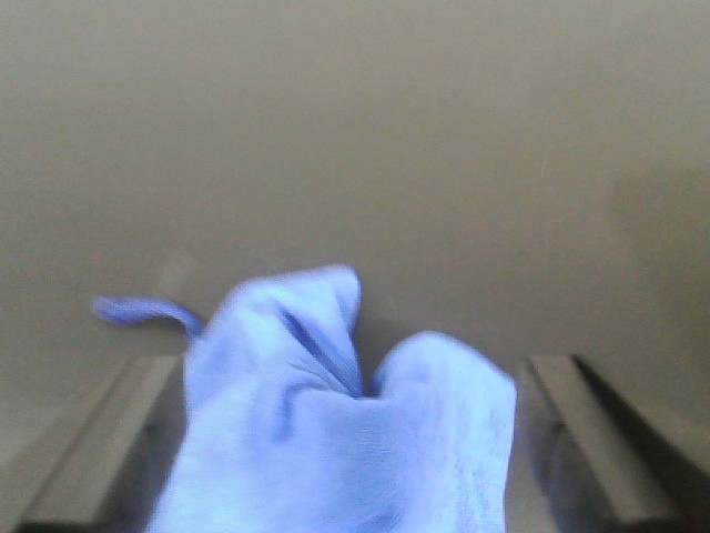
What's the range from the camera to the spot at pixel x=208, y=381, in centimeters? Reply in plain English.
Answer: The spot at pixel x=208, y=381 lies at roughly 23.4 centimetres from the camera.
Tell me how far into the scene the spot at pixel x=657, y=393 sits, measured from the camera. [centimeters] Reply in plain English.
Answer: The picture puts the spot at pixel x=657, y=393 at a depth of 25.8 centimetres.
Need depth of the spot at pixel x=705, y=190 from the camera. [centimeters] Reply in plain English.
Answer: The spot at pixel x=705, y=190 lies at roughly 31.4 centimetres from the camera.
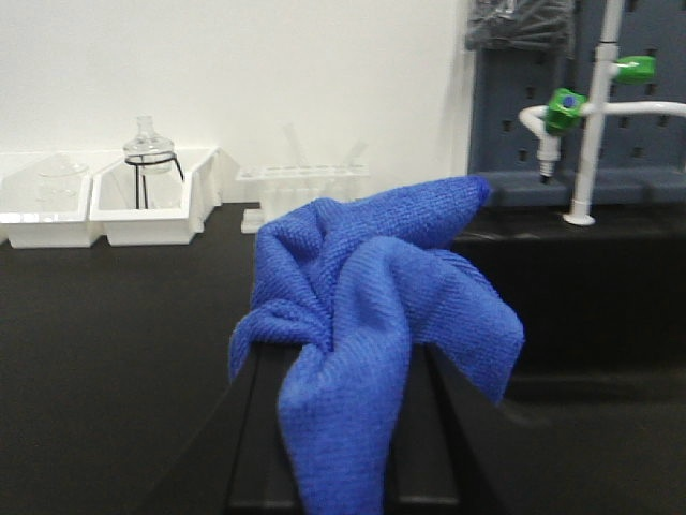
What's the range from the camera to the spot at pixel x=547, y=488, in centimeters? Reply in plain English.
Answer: The spot at pixel x=547, y=488 lies at roughly 6.9 centimetres from the camera.
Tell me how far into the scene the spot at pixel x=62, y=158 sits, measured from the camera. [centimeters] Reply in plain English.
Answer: The picture puts the spot at pixel x=62, y=158 at a depth of 100.7 centimetres.
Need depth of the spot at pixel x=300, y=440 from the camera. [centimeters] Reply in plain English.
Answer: The spot at pixel x=300, y=440 lies at roughly 8.7 centimetres from the camera.
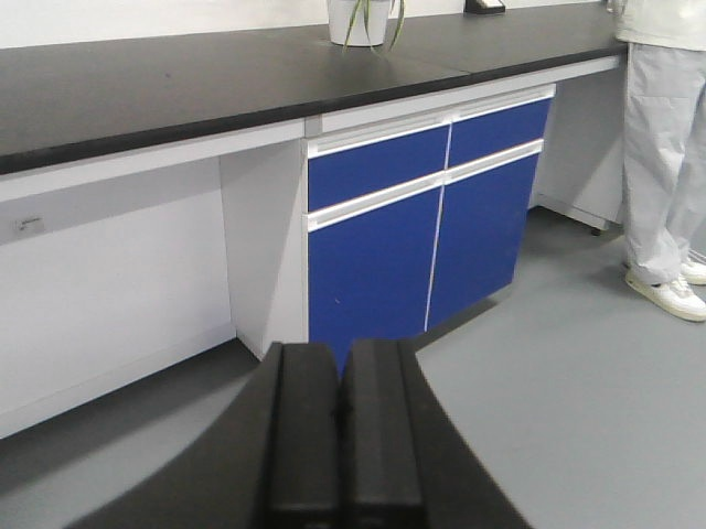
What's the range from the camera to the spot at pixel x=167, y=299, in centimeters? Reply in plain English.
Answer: The spot at pixel x=167, y=299 lies at roughly 132.6 centimetres from the camera.
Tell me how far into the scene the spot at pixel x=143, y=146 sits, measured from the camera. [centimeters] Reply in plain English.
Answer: The picture puts the spot at pixel x=143, y=146 at a depth of 76.0 centimetres.
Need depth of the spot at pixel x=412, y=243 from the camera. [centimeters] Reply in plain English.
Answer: The spot at pixel x=412, y=243 lies at roughly 126.8 centimetres from the camera.
